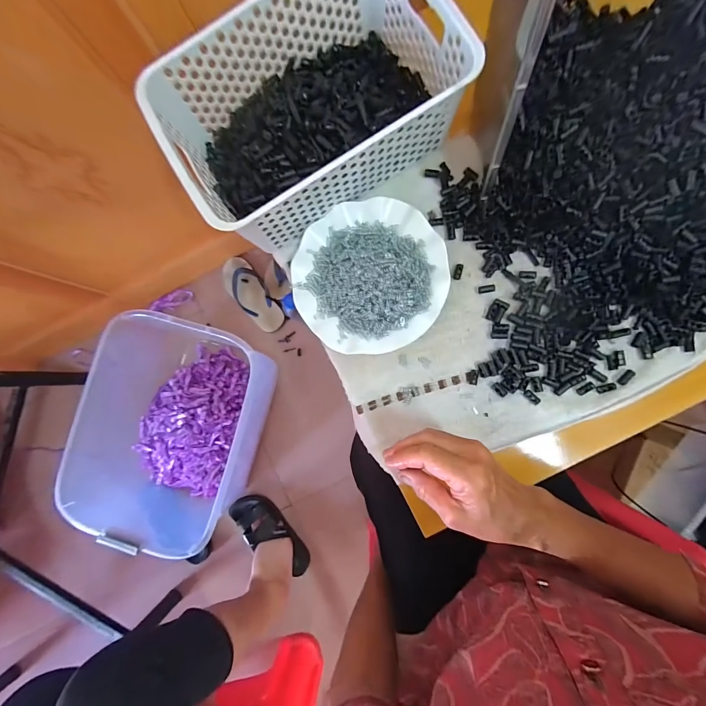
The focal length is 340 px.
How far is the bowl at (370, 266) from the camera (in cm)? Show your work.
Endpoints: (291, 275), (451, 276)
Physical span ≈ 18.7 cm
Span in the image = √((451 − 291)² + (276 − 275)²) = 160 px
Distance = focal length × physical span ÷ span in the image = 340 × 18.7 ÷ 160 = 39.7 cm
